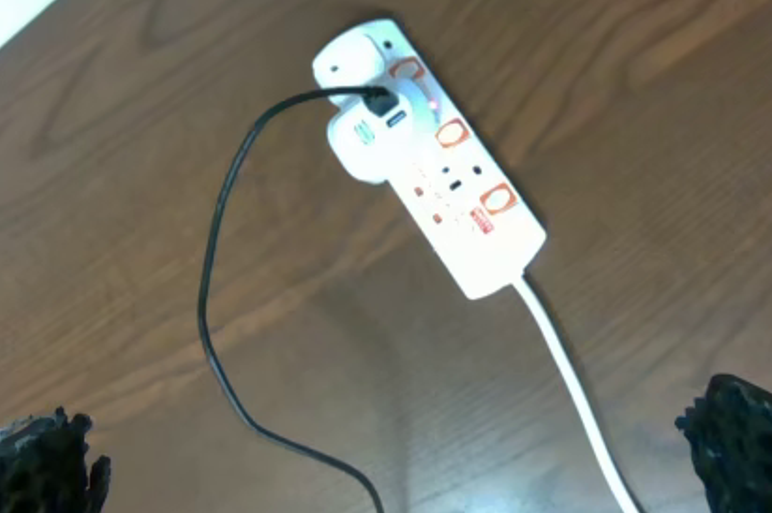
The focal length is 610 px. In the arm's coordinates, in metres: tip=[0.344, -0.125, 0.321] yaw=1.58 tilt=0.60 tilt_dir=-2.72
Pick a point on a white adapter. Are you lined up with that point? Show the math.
White adapter: at (405, 143)
Where the gripper would land, going straight down: (501, 333)
Gap right in the image: about -0.053 m
Gap up in the image: about 0.120 m
Image right, in the arm's axes = (cos(yaw), sin(yaw)) = (cos(1.58), sin(1.58)) = (-0.009, 1.000)
Image up, in the arm's axes = (-sin(yaw), cos(yaw)) = (-1.000, -0.009)
Move = gap right * image right + gap up * image up = -0.053 * (-0.009, 1.000) + 0.120 * (-1.000, -0.009) = (-0.120, -0.054) m
New position = tip + move = (0.344, -0.125) + (-0.120, -0.054) = (0.224, -0.179) m
Length of the move = sqrt((-0.120)^2 + (-0.054)^2) = 0.132 m
Lined up (within 0.02 m)? 0.132 >= 0.02, so no
